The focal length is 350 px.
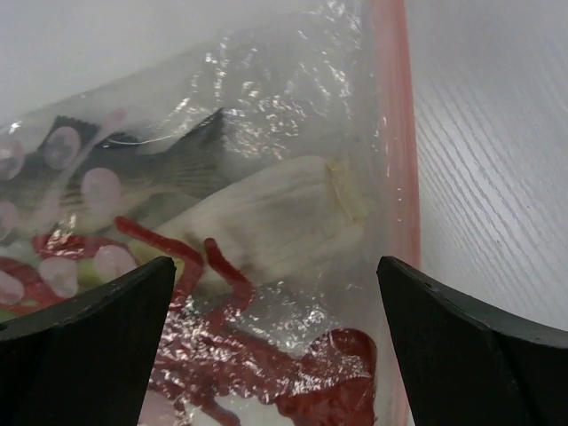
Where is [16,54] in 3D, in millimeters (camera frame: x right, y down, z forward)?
(-185, -112, 238)

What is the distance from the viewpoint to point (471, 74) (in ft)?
0.557

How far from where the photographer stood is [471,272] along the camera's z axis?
7.23 inches

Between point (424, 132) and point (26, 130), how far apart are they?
264 mm

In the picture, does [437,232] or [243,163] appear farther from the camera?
[243,163]

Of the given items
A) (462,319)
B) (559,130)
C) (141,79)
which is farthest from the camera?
(141,79)

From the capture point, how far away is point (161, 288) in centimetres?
13.1

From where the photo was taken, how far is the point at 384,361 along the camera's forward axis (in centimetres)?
19.1

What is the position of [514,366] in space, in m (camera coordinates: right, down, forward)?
(0.043, 0.028, 0.064)

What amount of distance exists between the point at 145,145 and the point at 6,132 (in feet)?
0.393

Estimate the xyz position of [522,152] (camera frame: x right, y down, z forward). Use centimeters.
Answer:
(11.7, -3.1, 16.9)

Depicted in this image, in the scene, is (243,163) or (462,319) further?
(243,163)

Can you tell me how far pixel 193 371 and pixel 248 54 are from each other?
178 mm

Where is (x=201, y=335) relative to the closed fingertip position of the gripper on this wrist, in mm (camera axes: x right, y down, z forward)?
(-40, 43, 34)

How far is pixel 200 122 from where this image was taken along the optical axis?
0.687 feet

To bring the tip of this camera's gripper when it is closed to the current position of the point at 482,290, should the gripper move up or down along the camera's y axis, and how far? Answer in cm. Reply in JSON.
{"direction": "down", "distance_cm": 2.0}

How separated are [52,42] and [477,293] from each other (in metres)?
0.305

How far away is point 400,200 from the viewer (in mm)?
187

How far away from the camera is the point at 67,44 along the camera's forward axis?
0.226 metres

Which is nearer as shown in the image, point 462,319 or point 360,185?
point 462,319

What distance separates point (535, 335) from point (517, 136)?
13.0 centimetres

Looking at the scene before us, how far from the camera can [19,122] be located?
245mm

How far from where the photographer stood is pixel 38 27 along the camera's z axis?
230mm

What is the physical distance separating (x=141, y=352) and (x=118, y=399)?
0.058 feet

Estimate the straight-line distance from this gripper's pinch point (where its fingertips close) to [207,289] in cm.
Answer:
5.3

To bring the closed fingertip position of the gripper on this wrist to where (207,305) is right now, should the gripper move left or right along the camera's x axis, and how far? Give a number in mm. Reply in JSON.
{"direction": "left", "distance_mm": 37}

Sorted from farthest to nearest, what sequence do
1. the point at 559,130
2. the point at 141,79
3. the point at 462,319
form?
the point at 141,79 → the point at 559,130 → the point at 462,319
